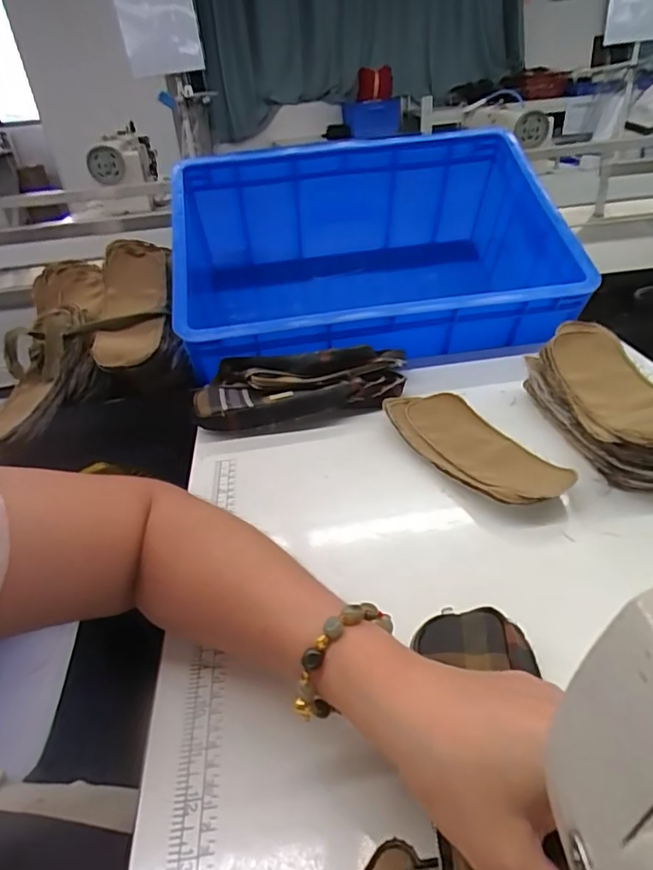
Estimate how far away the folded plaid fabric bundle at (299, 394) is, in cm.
59.6
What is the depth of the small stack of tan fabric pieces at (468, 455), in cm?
50.4
